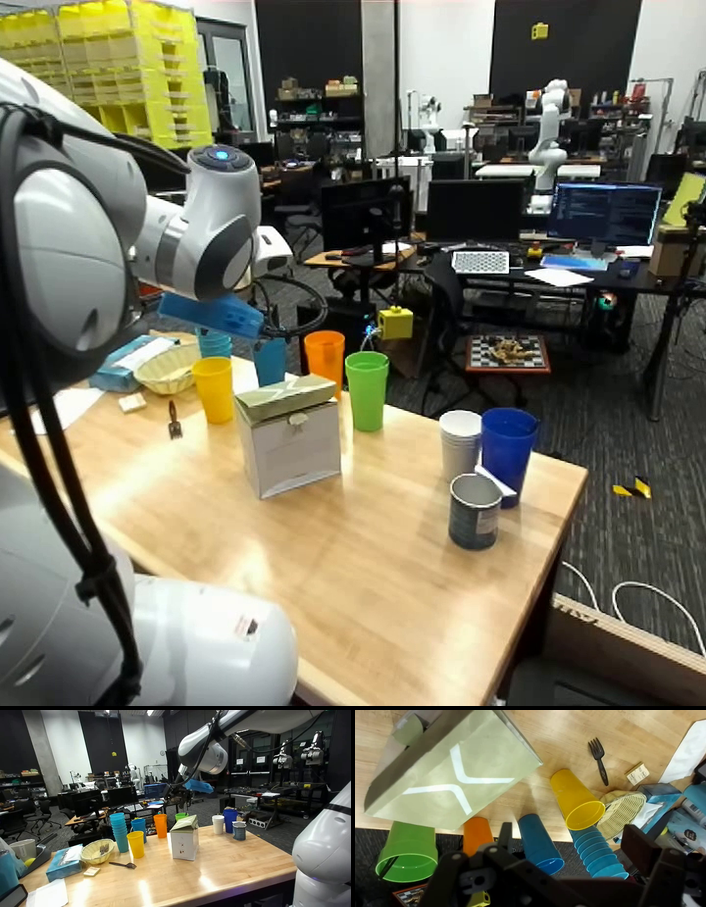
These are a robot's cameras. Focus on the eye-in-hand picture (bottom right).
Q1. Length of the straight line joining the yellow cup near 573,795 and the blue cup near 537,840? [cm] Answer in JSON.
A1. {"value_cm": 15.3}

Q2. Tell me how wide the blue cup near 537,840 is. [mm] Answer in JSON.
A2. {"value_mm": 74}

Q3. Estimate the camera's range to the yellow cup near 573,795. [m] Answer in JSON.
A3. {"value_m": 0.407}

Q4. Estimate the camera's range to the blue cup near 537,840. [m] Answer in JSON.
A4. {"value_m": 0.490}

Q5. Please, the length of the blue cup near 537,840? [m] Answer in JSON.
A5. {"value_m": 0.169}

